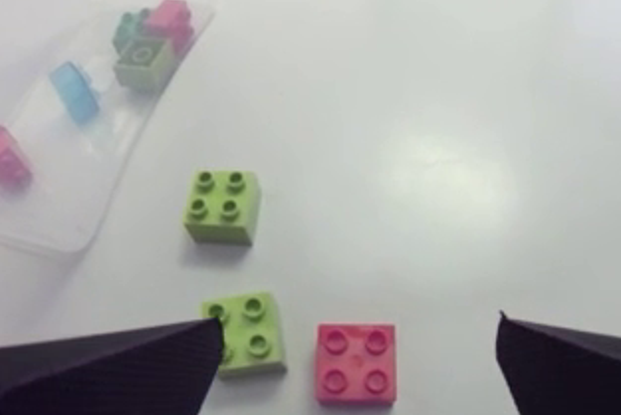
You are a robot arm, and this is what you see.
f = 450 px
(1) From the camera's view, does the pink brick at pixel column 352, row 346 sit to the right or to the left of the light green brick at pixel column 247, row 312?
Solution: right
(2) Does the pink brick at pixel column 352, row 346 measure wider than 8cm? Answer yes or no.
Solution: no
